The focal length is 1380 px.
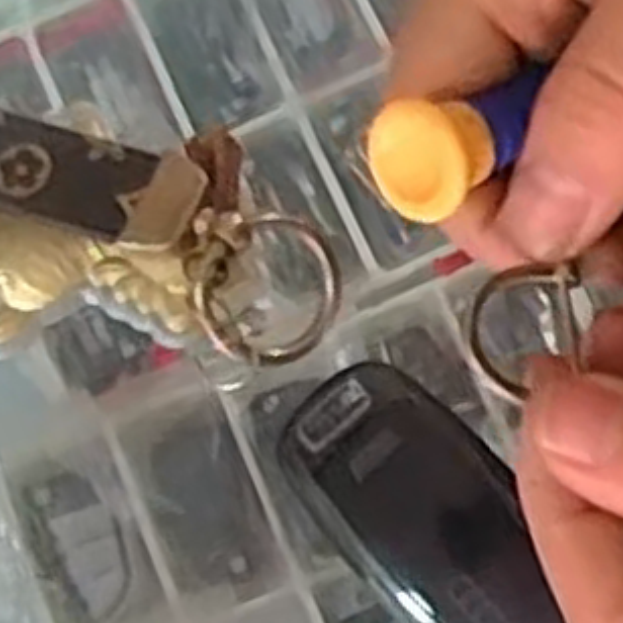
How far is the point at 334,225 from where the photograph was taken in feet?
1.881

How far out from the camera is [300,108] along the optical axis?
0.578 m

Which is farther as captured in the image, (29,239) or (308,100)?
(308,100)

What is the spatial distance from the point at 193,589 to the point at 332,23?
0.248 metres

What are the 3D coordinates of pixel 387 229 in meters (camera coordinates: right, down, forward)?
(0.032, -0.034, 0.575)

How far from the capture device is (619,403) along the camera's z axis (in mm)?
197

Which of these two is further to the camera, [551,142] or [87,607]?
[87,607]

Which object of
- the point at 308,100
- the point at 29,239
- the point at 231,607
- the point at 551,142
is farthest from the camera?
the point at 308,100

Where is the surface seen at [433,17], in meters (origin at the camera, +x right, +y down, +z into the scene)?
(0.019, -0.045, 0.209)

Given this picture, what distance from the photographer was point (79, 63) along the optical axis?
607 mm

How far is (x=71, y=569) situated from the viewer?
20.51 inches

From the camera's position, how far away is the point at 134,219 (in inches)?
11.08

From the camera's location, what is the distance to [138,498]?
516 millimetres

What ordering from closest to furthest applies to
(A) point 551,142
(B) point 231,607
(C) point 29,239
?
1. (A) point 551,142
2. (C) point 29,239
3. (B) point 231,607

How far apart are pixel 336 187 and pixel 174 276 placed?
29.2 cm

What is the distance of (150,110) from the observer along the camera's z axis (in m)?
0.599

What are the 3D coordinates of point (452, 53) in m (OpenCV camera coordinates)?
(0.021, -0.039, 0.209)

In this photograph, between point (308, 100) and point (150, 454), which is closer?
point (150, 454)

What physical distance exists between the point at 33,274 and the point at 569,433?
142 millimetres

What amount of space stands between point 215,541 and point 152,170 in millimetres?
257

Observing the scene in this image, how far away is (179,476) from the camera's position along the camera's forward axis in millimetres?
520

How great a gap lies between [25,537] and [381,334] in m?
0.153

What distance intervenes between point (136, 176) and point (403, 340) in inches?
10.44
